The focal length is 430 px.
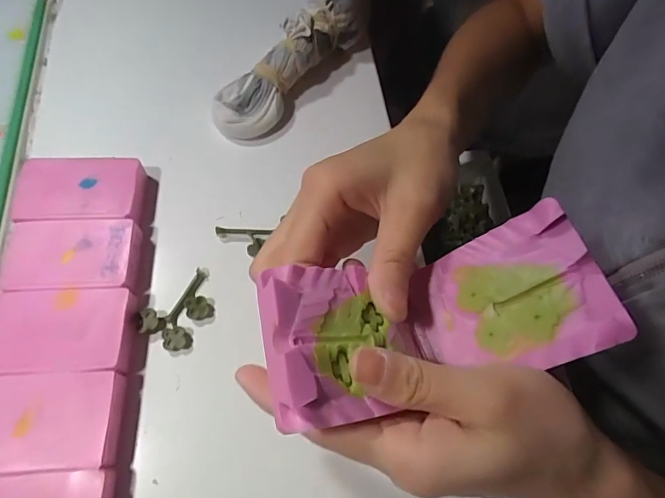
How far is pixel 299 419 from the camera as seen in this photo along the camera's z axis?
5.51 inches

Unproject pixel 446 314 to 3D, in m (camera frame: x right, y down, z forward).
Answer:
(0.051, 0.029, 0.195)

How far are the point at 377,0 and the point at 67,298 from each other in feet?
2.38

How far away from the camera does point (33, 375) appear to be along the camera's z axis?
0.711ft

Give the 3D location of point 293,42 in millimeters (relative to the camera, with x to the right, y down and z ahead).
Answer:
(-28, -148, 308)

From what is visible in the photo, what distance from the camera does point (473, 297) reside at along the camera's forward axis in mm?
189

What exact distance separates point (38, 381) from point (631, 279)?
0.29 metres

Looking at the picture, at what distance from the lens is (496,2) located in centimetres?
31.6

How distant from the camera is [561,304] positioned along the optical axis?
0.551 feet

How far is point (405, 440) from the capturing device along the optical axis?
0.511 ft

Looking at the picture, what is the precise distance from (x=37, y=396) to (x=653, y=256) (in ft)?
0.98

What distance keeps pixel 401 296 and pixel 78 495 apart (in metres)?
0.17

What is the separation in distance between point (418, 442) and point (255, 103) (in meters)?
0.24

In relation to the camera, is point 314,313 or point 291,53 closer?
point 314,313

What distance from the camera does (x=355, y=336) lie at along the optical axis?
167 millimetres

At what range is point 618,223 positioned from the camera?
0.705 feet

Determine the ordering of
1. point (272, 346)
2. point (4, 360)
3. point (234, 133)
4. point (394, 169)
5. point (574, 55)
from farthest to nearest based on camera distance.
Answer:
point (234, 133) → point (574, 55) → point (4, 360) → point (394, 169) → point (272, 346)

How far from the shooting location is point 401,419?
164 mm

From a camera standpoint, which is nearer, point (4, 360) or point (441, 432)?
point (441, 432)

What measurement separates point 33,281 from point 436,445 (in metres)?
0.23

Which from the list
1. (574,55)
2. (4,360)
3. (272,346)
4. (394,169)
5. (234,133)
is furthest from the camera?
(234,133)

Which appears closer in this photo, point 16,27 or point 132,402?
point 132,402

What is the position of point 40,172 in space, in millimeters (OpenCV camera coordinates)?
(-183, -48, 270)
